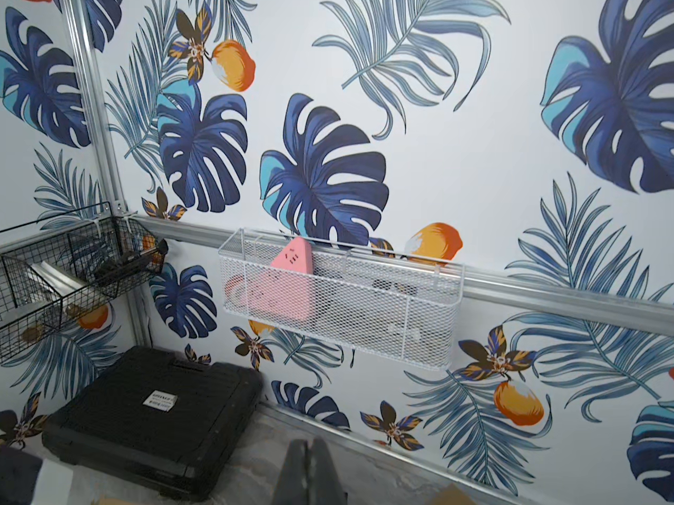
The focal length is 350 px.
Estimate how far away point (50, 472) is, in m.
0.205
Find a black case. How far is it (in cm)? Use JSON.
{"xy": [169, 448], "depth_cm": 65.3}
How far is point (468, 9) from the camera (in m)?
0.453
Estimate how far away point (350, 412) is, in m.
0.790
